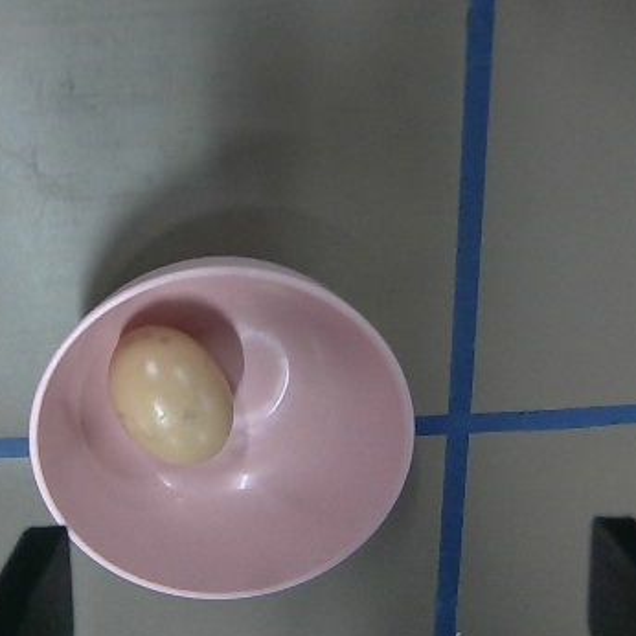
**Question:** How far is the egg from the end effector fingertips?
1: 165 mm 2: 231 mm
**Answer:** 1

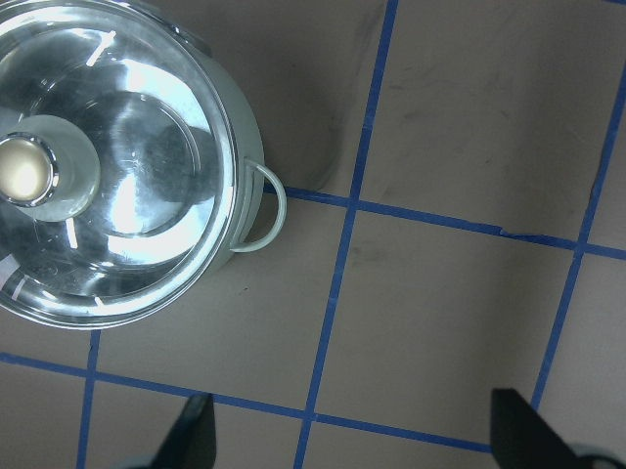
**Question:** How far is the lid at pixel x=147, y=196 from the end effector fingertips?
1: 50 mm 2: 88 mm 3: 156 mm 4: 274 mm
**Answer:** 4

